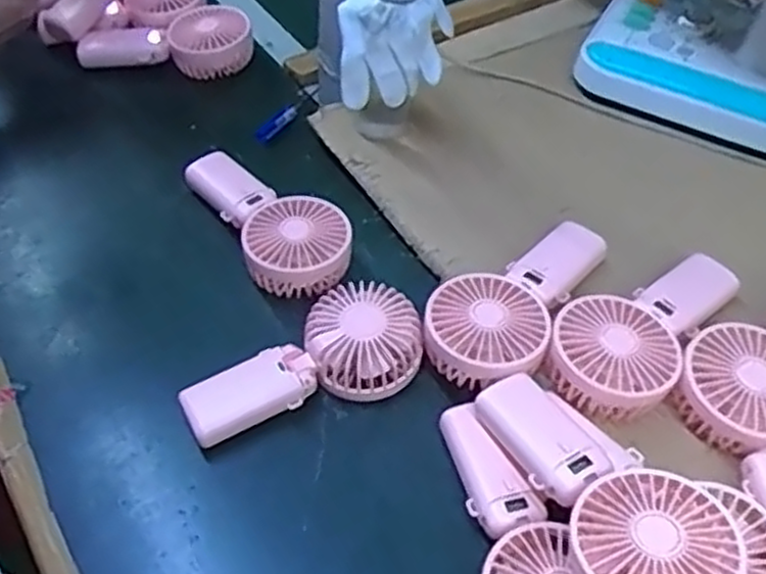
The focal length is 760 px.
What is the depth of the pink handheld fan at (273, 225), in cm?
67.1
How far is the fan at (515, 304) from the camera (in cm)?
60.0
